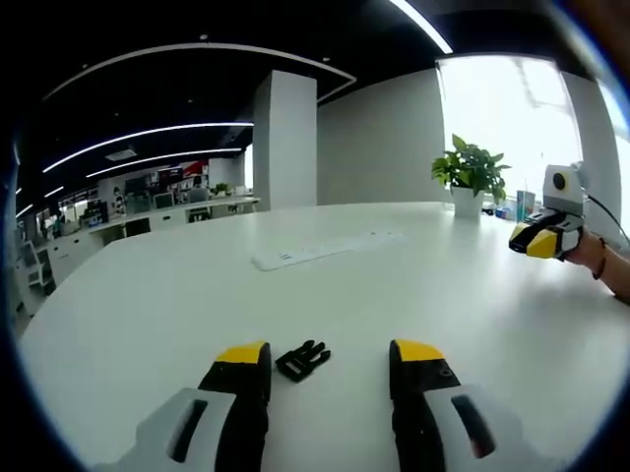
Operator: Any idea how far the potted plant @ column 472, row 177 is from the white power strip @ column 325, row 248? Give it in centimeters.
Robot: 72.5 cm
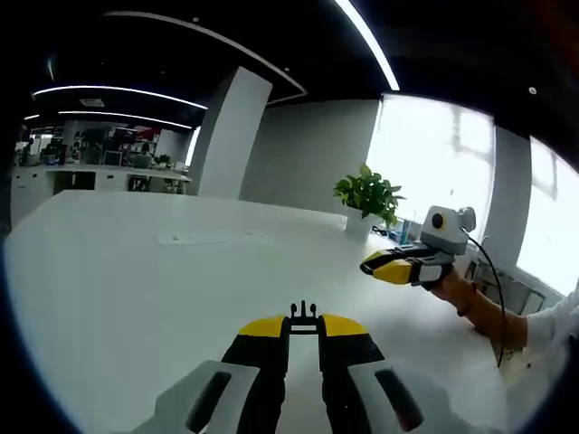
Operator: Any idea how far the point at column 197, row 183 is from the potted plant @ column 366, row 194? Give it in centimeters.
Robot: 210.3 cm
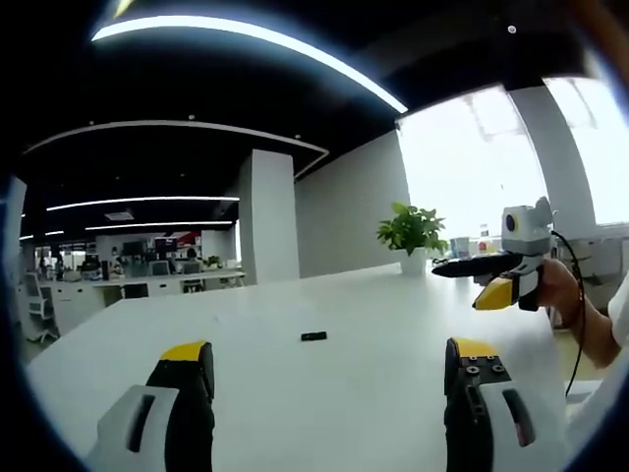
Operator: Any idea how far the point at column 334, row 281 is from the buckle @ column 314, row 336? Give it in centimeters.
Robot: 60.4 cm
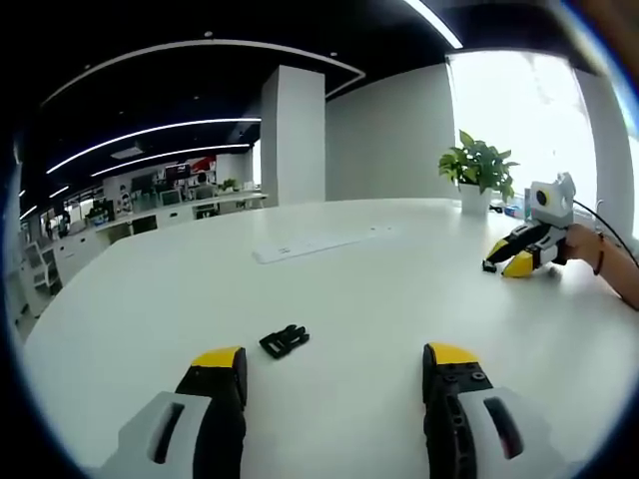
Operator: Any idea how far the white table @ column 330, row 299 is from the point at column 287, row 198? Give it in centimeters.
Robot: 233.5 cm
